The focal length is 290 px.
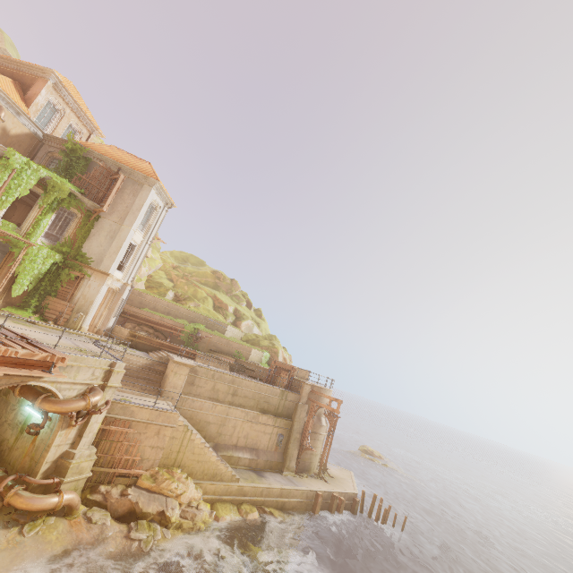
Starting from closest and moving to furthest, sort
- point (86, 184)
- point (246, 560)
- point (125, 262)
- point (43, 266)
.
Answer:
point (246, 560)
point (43, 266)
point (86, 184)
point (125, 262)

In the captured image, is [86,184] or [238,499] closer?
[238,499]

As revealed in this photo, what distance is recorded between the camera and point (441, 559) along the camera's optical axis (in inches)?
895

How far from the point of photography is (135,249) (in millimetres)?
24344

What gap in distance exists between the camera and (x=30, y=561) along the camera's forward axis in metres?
10.2

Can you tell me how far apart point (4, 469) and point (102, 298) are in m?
11.8

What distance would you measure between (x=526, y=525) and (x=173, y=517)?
54.2 meters

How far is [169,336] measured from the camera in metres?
26.2

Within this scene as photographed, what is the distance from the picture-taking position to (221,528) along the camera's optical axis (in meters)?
16.1

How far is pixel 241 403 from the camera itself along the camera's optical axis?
21.5 m

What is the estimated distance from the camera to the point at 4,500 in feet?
35.8

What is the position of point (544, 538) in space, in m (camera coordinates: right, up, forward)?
(34.23, -33.40, 37.97)

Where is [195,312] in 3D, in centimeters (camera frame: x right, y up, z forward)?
(-924, -269, 2914)

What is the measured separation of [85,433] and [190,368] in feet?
21.6

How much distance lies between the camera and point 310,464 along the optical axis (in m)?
24.2

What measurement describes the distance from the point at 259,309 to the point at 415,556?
107ft

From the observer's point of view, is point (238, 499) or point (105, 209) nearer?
point (238, 499)

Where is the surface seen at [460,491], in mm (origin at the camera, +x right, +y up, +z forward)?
(29612, -34940, 48719)

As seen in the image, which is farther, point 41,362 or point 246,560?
point 246,560

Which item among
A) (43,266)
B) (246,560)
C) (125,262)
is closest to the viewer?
(246,560)

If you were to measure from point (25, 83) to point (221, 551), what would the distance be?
109ft

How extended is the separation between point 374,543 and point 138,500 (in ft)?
60.0

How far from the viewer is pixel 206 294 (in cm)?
3772
